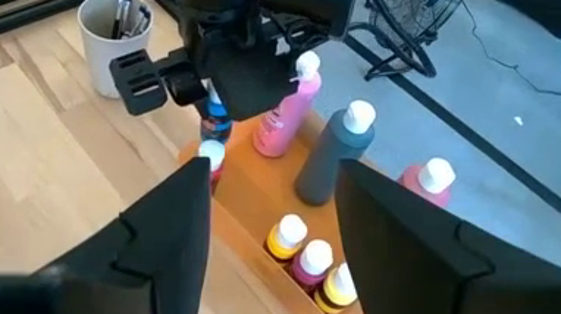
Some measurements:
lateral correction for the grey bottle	right by 10.4 cm
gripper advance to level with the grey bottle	34.9 cm
